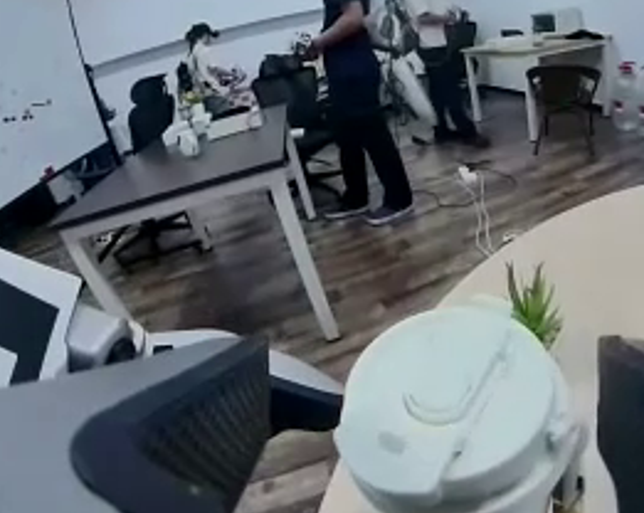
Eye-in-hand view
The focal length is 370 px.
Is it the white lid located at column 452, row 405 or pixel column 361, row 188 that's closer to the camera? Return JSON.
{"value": "white lid located at column 452, row 405"}
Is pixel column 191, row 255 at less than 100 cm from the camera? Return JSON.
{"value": false}
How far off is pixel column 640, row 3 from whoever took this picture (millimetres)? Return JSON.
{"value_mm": 1508}
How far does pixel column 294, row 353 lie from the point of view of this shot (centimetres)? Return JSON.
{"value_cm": 147.0}
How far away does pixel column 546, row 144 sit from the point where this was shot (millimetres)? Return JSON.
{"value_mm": 2250}
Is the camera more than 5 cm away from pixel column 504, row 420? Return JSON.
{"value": true}
